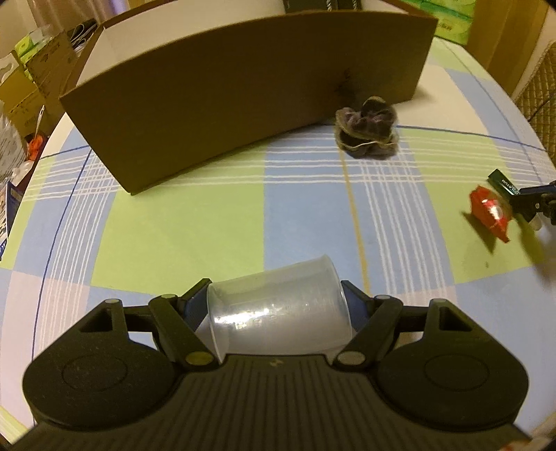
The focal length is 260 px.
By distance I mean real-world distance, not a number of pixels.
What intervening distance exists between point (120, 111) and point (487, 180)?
0.343m

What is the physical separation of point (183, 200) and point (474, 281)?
0.830 ft

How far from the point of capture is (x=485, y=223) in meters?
0.164

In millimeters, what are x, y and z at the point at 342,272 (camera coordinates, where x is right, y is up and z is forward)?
(46, -36, 173)

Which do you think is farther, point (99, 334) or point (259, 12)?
point (259, 12)

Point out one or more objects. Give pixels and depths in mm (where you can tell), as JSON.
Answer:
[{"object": "red candy wrapper", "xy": [490, 217], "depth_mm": 155}, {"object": "dark purple scrunchie", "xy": [367, 128], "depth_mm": 197}, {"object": "clear plastic cup", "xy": [278, 316]}, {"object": "brown cardboard box", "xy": [243, 94], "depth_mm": 180}]

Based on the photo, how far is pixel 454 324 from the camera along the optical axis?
0.074 meters

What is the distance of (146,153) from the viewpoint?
185mm

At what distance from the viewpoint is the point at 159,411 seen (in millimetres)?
39

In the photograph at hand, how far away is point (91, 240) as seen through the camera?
192 millimetres

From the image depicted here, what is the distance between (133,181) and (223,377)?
200mm

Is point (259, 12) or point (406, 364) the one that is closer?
point (406, 364)

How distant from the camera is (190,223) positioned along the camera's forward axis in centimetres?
19.8

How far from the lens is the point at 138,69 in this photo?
0.125 m

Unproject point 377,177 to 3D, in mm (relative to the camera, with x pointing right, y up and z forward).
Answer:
(88, 39, 213)

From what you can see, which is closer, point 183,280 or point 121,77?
point 121,77

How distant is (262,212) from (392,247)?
10.3 centimetres

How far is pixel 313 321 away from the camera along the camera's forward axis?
11.6 cm
